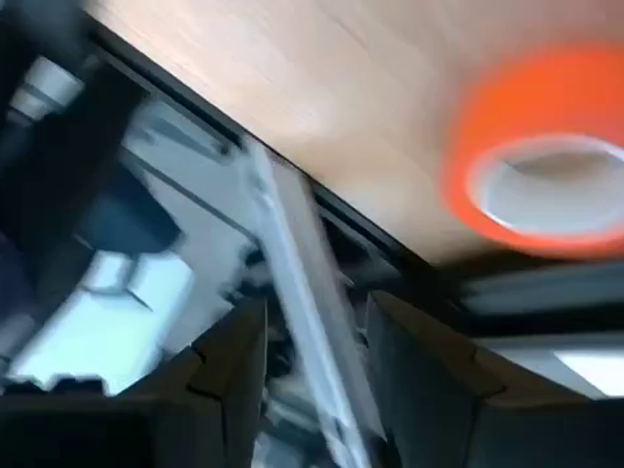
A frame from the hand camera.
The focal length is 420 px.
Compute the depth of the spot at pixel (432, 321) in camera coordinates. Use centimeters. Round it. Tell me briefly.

Roughly 9 cm from the viewpoint.

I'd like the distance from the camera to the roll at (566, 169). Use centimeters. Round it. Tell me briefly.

Close to 14 cm.

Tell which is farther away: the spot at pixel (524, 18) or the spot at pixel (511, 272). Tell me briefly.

I'd go with the spot at pixel (511, 272).

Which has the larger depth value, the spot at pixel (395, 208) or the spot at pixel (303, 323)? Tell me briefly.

The spot at pixel (395, 208) is deeper.

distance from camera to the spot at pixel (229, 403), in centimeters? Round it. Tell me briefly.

Somewhere near 6 cm.

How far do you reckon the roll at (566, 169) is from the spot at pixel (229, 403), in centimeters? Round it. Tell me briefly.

Somewhere around 14 cm.

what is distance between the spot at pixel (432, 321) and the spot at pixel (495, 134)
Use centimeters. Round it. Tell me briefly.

About 7 cm.

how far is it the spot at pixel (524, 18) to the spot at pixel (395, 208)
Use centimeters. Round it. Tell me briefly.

Just about 10 cm.

